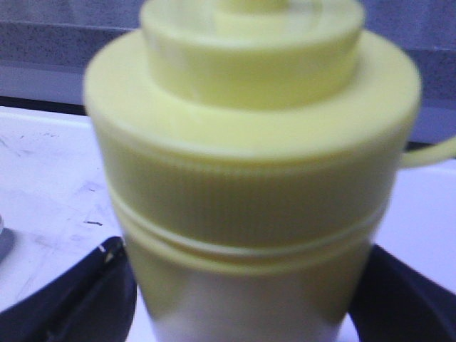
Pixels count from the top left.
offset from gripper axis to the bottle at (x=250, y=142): right: 0.2 centimetres, up: 5.2 centimetres
